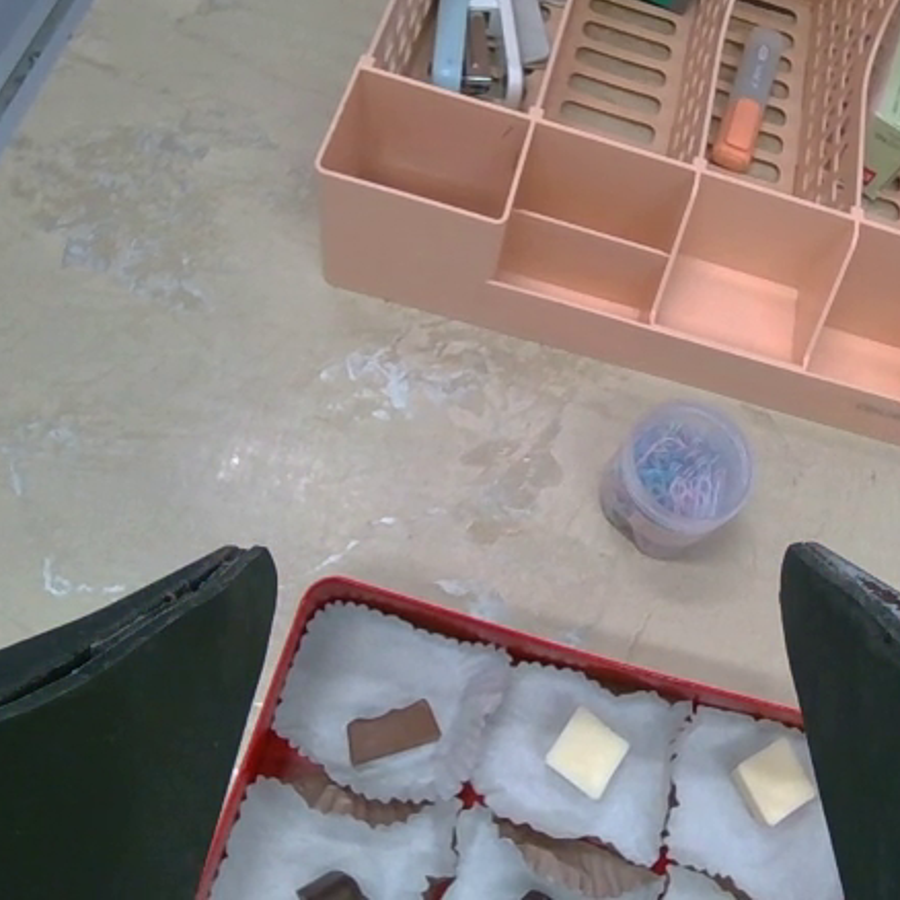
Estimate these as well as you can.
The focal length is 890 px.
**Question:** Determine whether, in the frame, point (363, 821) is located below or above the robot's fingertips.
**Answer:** below

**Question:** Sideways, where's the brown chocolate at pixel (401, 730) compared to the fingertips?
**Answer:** 59 mm left

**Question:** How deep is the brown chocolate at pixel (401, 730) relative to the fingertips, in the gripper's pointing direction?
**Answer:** 62 mm

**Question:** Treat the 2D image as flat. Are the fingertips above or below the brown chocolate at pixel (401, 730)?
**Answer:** above

